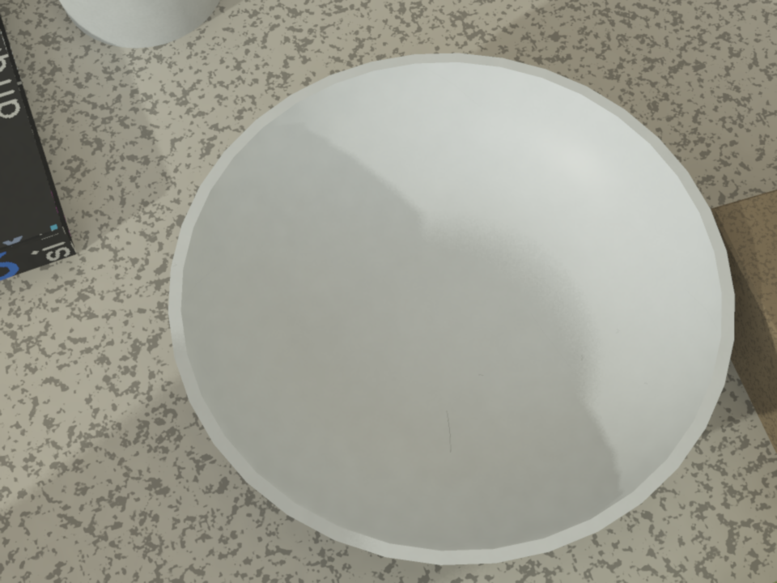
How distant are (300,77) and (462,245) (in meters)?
0.076

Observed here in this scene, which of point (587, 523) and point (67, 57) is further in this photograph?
point (67, 57)

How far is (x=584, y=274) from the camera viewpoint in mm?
297

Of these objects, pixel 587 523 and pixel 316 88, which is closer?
pixel 587 523

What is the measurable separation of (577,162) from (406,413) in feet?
0.268

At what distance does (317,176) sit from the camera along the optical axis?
30.1 cm

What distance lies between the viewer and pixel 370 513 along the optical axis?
259 mm

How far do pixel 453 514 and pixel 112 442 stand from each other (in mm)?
90

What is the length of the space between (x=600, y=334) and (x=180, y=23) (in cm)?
15.6

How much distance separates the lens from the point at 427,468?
0.906 feet

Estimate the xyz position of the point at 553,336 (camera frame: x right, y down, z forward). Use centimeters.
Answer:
(4.3, 1.2, 29.2)

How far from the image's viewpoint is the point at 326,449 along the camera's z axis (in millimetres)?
274

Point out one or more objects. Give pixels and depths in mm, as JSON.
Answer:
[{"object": "bowl", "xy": [452, 308], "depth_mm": 295}]

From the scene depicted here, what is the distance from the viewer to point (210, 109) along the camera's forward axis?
32.8cm

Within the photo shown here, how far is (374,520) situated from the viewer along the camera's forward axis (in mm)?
256

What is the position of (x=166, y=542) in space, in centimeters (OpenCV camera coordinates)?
(-5.5, 6.2, 27.3)

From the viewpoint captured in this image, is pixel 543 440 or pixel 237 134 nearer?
pixel 543 440

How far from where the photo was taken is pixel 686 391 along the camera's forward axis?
0.863 ft
